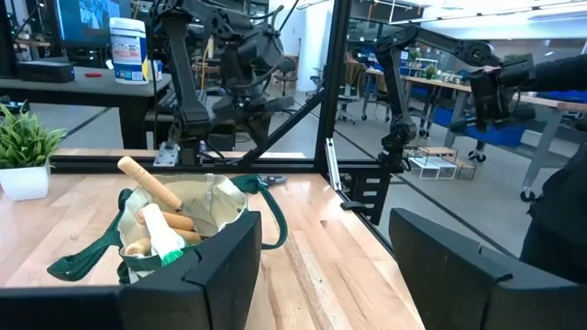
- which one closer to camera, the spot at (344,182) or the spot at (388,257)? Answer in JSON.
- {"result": "spot at (388,257)"}
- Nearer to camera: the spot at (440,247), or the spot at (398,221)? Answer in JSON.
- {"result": "spot at (440,247)"}
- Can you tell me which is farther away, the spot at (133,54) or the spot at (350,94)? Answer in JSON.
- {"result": "spot at (350,94)"}
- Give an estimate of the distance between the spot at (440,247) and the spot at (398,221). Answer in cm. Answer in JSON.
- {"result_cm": 2.5}
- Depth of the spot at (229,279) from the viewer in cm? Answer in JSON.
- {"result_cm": 7.2}
